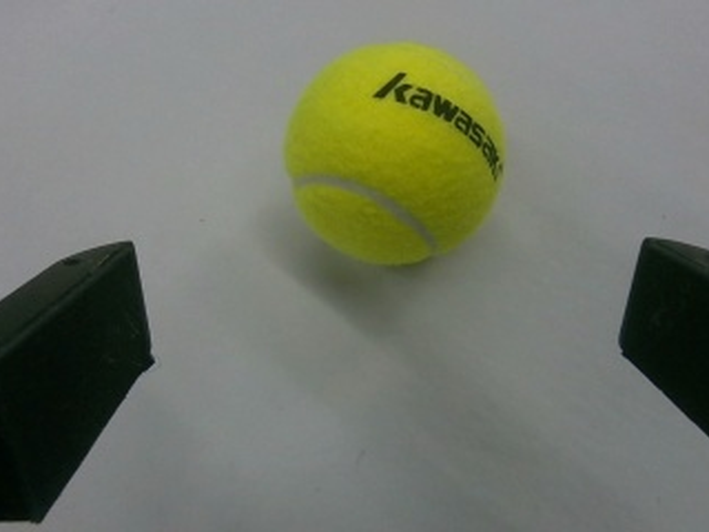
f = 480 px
**Question:** Which has the larger distance to the camera, point column 43, row 211 or point column 56, row 315?
**Answer:** Point column 43, row 211.

**Question:** Straight-line distance, point column 43, row 211 to point column 366, row 364?
**Answer:** 14.1 cm.

**Question:** From this vantage point, how far off is point column 521, row 479?
**Answer:** 14.0 cm.

